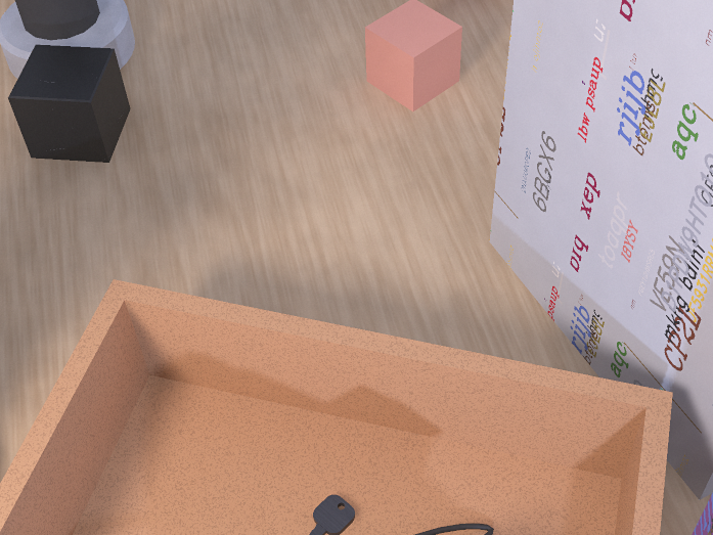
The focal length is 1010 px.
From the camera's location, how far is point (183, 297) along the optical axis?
544mm

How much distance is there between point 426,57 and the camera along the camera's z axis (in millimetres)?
719

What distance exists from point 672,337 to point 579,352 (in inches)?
4.14

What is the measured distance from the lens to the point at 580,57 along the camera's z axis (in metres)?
0.482

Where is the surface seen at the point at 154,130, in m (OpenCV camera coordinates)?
(-0.148, -0.101, 0.743)

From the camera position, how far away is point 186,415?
58.0 centimetres

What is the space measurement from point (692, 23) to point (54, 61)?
1.518 ft

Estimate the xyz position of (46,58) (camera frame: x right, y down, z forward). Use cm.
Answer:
(-21.7, -14.6, 70.9)

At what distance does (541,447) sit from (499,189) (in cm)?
16.3

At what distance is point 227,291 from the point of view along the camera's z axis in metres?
0.643

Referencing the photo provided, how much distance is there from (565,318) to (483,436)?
98 millimetres

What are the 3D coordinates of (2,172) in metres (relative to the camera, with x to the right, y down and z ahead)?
(-0.251, -0.067, 0.720)

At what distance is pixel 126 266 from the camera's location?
65.9cm

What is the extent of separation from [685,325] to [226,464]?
0.839 ft

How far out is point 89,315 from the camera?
0.634 m

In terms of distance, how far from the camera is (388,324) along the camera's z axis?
0.621 m

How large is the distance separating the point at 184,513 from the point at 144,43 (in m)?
0.418

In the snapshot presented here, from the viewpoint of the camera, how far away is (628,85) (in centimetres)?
45.5
